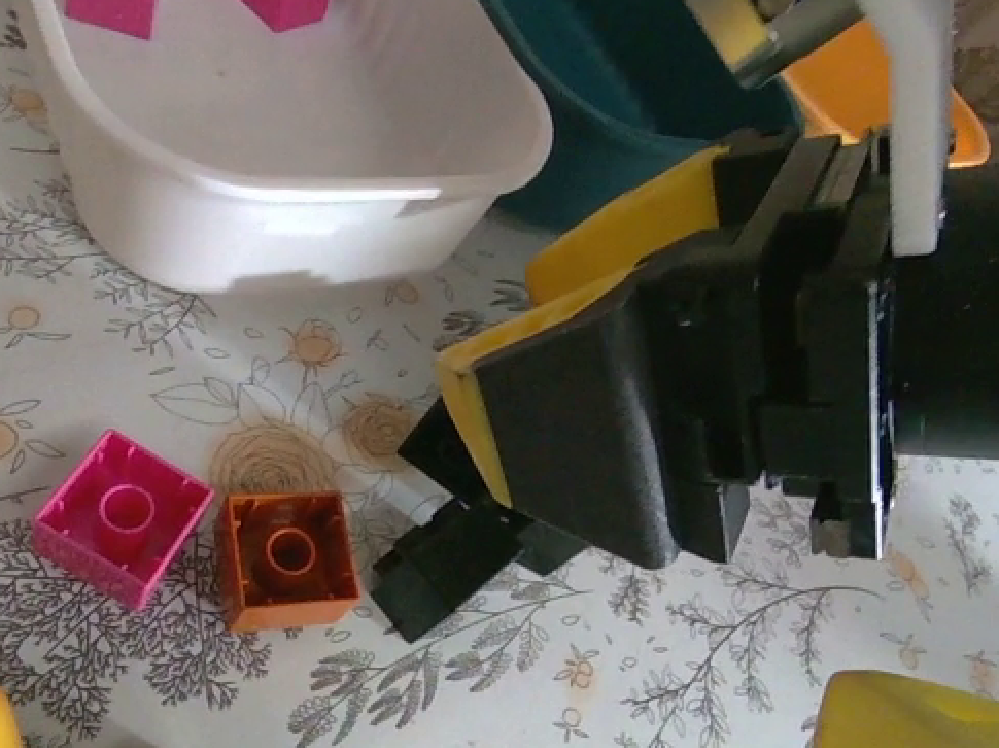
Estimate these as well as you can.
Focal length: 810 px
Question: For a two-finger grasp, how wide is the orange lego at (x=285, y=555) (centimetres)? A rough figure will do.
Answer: 3 centimetres.

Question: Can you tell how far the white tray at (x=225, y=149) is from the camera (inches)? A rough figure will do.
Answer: 12 inches.

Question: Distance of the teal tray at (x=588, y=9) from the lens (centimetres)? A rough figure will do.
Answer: 45 centimetres.

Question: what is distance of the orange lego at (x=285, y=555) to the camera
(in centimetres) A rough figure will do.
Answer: 22 centimetres.

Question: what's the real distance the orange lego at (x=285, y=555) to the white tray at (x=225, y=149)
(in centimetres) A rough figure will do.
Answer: 17 centimetres.

